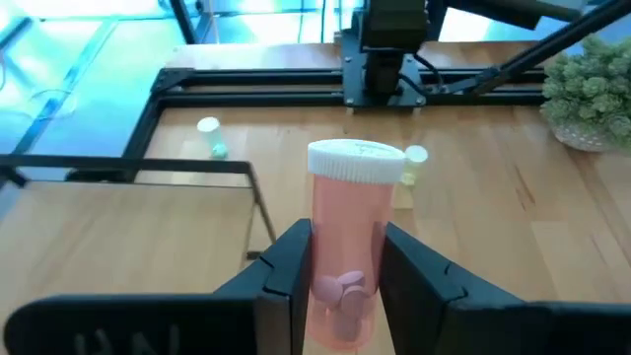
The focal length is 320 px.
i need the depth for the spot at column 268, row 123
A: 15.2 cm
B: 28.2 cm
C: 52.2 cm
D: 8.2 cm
C
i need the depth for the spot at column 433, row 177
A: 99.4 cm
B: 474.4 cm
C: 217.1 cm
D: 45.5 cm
D
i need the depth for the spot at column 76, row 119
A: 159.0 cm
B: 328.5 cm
A
